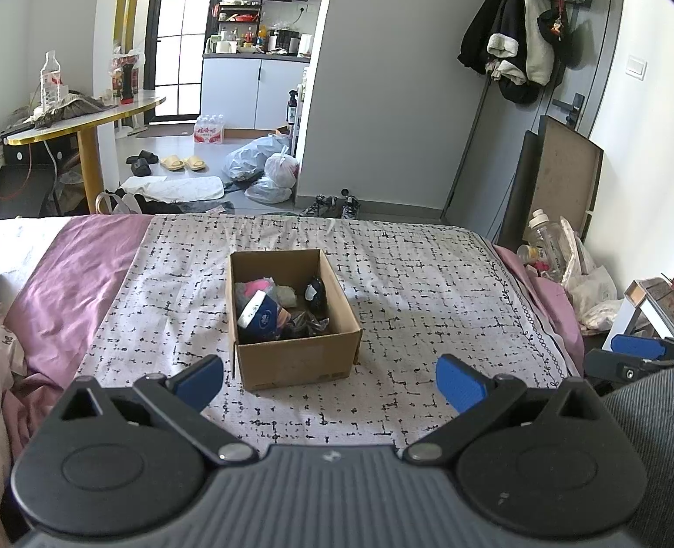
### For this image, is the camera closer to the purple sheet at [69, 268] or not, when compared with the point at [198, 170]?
yes

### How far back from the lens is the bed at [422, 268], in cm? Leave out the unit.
72

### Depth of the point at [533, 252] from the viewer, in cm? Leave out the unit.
88

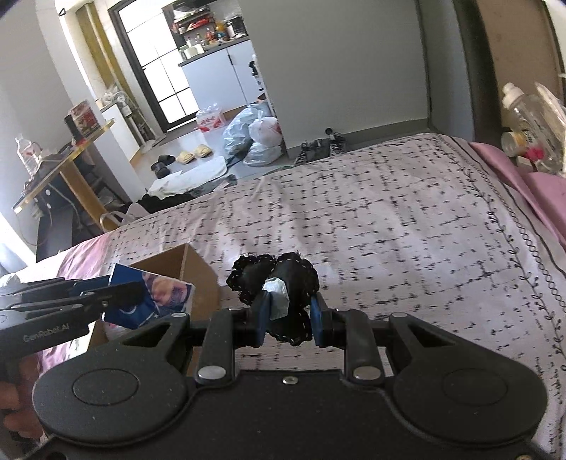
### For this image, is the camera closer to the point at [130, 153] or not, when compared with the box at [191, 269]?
no

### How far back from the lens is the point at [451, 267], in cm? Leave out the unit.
30

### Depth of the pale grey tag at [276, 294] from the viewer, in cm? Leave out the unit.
14

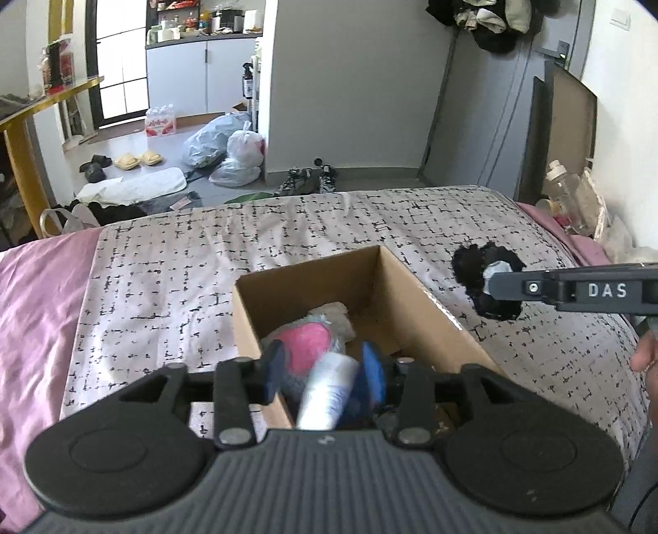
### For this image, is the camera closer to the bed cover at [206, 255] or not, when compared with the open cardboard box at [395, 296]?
no

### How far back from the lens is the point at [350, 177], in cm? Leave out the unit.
158

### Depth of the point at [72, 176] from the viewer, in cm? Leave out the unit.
146

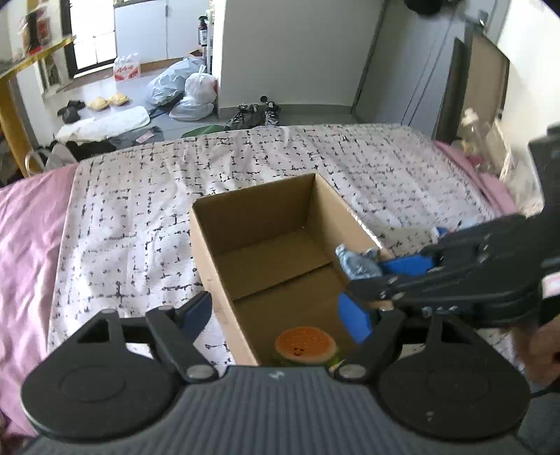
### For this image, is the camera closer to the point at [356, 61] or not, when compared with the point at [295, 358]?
no

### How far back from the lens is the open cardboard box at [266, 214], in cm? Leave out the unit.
32

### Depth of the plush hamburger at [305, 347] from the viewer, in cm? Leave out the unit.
23

